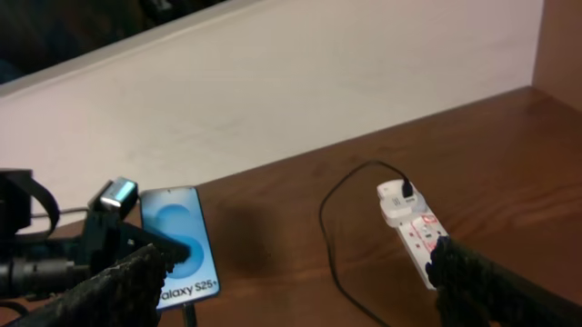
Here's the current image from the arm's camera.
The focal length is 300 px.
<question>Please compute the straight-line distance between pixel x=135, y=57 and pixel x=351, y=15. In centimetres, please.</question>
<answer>It comes to 44 cm.</answer>
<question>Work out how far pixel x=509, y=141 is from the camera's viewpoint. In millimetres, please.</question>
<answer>I'd estimate 589 mm.</answer>
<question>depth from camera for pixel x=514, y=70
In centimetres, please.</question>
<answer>69 cm from the camera.</answer>
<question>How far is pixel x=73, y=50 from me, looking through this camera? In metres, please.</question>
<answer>Roughly 0.63 m from the viewpoint.</answer>
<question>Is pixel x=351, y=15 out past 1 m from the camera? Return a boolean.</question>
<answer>false</answer>
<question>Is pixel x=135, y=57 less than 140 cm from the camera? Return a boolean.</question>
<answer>true</answer>
